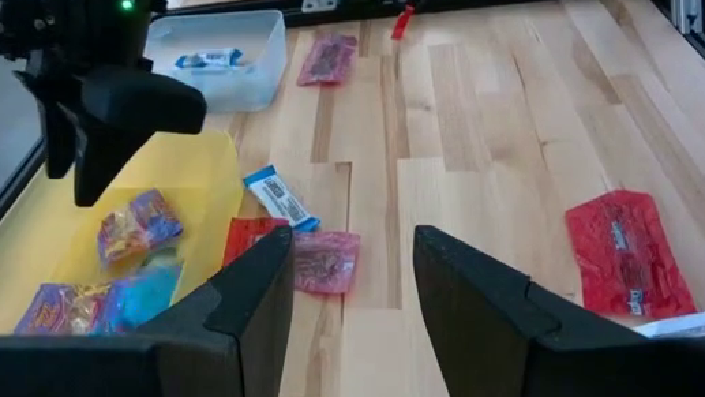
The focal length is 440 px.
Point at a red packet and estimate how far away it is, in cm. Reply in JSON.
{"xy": [633, 283], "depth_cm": 29.8}
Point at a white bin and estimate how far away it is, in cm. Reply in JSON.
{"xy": [239, 87], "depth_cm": 50.6}
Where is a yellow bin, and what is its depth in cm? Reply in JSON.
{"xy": [184, 164], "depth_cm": 43.5}
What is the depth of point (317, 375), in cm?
30.1
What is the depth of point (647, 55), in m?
0.473
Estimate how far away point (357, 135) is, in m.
0.462
